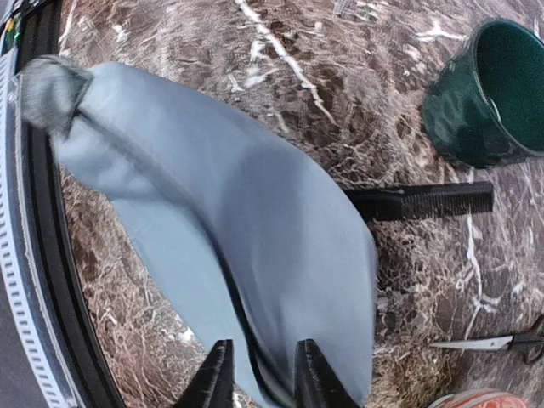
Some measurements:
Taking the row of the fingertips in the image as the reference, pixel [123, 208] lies above it.
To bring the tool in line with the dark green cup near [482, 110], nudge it right.
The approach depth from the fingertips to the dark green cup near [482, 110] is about 64 mm.
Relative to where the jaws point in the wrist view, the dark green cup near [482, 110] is 81 mm up.
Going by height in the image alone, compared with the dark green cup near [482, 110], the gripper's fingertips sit lower.
